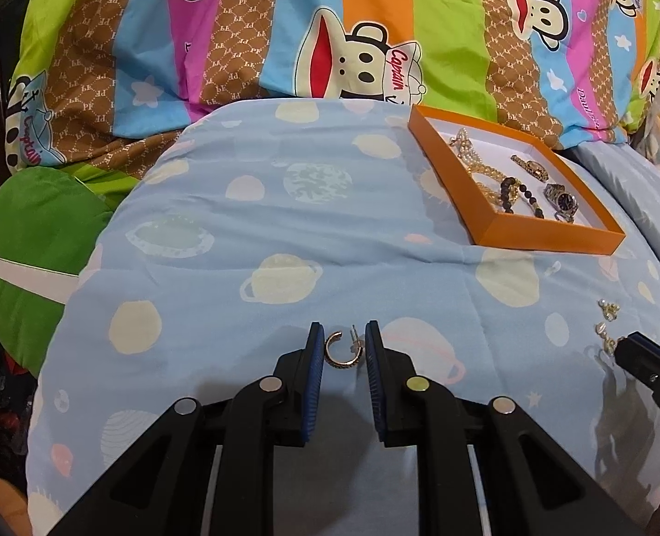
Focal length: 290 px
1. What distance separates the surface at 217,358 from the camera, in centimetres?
12.3 centimetres.
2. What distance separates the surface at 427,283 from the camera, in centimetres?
15.9 centimetres.
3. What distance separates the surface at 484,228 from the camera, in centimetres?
16.8 centimetres.
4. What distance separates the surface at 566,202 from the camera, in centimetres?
21.9 centimetres.
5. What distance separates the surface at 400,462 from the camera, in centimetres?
9.9 centimetres.
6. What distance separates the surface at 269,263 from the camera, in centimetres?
16.0 centimetres.
